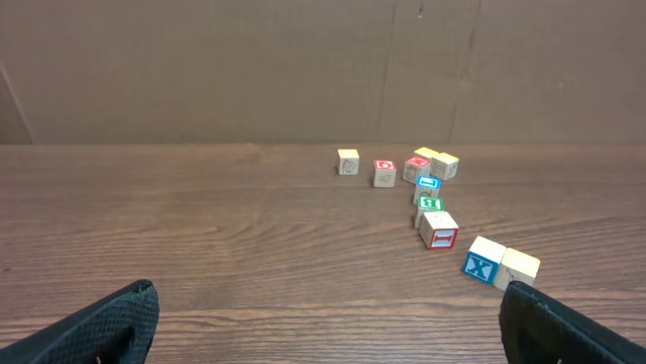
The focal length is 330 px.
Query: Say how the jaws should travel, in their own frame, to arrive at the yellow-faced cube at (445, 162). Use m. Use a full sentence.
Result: Measured from the fingertips in the gripper frame, the yellow-faced cube at (445, 162) lies 0.182 meters right, 0.117 meters down and 0.387 meters forward.
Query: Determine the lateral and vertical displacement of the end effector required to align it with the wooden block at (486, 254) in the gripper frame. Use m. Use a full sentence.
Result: In gripper coordinates, pointing the fingers straight at the wooden block at (486, 254) calls for a shift of 0.158 meters right and 0.130 meters down.
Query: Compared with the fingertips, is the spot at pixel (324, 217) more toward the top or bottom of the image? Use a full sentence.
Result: The spot at pixel (324, 217) is closer to the top edge than the fingertips.
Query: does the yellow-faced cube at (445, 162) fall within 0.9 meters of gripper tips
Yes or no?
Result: yes
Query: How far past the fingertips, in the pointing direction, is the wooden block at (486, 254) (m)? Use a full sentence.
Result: In the gripper's forward direction, the gap from the tips to the wooden block at (486, 254) measures 0.185 meters.
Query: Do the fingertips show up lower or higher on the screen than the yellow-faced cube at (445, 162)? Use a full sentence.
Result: The fingertips are lower in the image.
